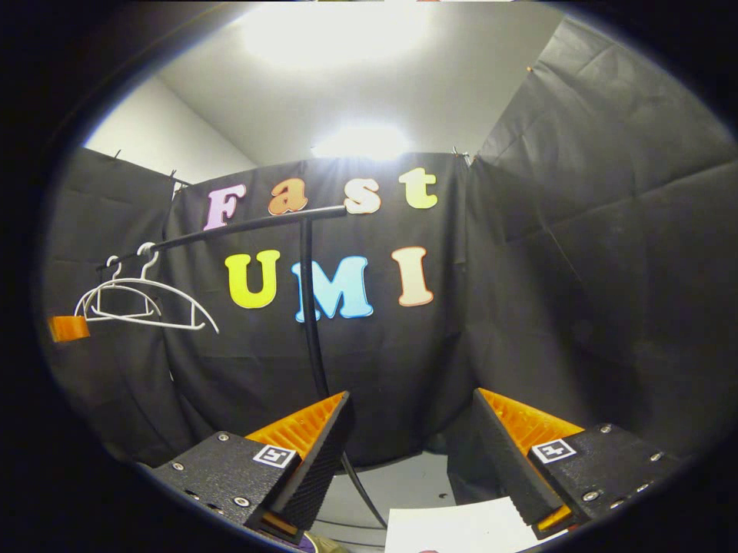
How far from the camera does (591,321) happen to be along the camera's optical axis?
344 millimetres

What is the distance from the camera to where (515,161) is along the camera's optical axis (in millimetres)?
610

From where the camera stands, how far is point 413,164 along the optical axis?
1233 mm

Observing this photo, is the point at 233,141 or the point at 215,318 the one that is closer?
the point at 215,318

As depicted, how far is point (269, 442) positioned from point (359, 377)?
1071mm

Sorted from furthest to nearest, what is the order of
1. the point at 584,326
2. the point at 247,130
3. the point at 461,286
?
the point at 247,130
the point at 461,286
the point at 584,326

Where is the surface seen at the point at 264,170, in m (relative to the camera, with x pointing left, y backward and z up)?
(0.658, -1.267, 0.715)

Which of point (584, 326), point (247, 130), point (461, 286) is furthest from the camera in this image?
point (247, 130)

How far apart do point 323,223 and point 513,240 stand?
2.853ft

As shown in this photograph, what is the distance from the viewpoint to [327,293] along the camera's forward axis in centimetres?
111.7

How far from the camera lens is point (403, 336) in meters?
1.080

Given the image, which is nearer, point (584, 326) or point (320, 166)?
point (584, 326)

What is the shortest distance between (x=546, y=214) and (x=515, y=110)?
1.474 ft

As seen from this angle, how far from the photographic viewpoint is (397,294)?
1.107 metres

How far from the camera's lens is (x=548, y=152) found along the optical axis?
408mm

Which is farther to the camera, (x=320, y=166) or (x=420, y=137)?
(x=420, y=137)

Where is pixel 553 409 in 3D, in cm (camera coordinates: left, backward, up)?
(-44.7, -40.2, -38.9)

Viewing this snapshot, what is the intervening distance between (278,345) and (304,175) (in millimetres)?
1016

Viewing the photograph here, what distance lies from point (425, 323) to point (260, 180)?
1.282 m

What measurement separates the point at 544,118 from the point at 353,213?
37.76 inches

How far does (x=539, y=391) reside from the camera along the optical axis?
0.476 m

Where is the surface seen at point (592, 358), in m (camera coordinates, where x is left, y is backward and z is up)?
(-0.458, -0.330, -0.198)

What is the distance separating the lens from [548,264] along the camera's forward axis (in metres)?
0.503
